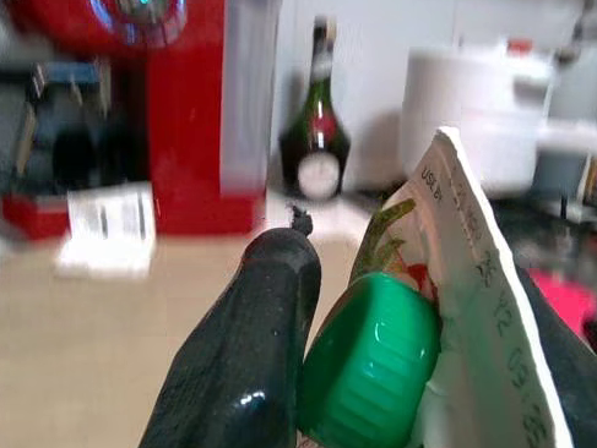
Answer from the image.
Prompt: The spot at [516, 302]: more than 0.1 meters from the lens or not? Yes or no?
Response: No

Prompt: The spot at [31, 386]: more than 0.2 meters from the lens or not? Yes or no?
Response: Yes

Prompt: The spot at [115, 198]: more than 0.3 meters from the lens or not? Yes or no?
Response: Yes

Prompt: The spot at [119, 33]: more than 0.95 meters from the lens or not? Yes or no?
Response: No

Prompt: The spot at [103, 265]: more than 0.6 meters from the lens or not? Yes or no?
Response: No

